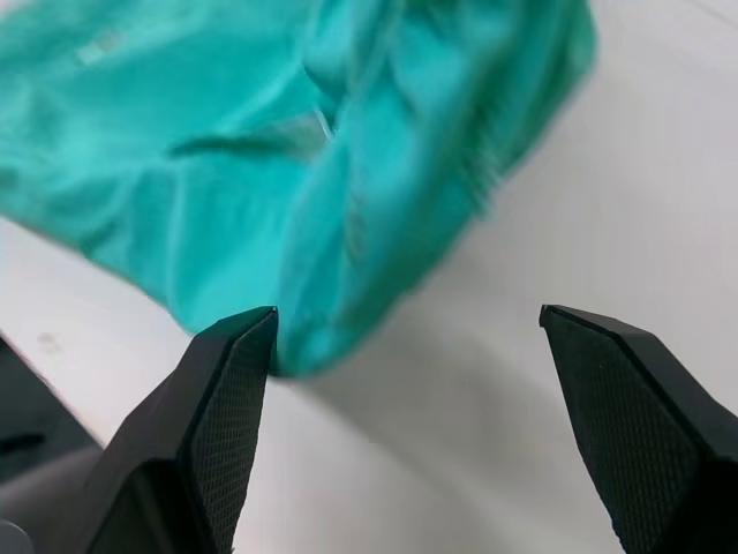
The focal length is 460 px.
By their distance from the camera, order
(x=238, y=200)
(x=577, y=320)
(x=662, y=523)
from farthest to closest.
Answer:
1. (x=238, y=200)
2. (x=577, y=320)
3. (x=662, y=523)

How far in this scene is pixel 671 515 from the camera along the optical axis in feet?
0.208

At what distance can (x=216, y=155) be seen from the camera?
0.185 meters

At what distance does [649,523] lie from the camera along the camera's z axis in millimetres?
70

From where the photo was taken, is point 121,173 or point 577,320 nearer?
point 577,320

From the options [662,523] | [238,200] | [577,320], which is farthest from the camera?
[238,200]

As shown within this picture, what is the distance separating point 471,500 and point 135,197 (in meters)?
0.179

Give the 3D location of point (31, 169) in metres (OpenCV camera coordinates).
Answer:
(-0.155, -0.050, 0.210)

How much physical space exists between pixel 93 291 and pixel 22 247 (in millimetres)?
44

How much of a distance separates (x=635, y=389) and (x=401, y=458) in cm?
13.2

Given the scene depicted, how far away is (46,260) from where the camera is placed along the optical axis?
0.687 feet

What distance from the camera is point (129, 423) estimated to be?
63 millimetres

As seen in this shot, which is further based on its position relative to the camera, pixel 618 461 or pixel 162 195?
pixel 162 195

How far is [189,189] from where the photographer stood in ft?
0.580

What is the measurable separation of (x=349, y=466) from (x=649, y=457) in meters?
0.135

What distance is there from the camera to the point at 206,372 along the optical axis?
0.070 meters

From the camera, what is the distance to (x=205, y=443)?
0.209 ft

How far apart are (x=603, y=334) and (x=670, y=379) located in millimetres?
14

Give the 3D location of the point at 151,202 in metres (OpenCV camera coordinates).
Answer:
(-0.084, -0.030, 0.180)

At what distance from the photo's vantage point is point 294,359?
0.371ft

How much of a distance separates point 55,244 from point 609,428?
0.233 metres

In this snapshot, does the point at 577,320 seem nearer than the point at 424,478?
Yes

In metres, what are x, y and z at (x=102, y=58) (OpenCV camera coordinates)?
(-0.132, -0.111, 0.228)
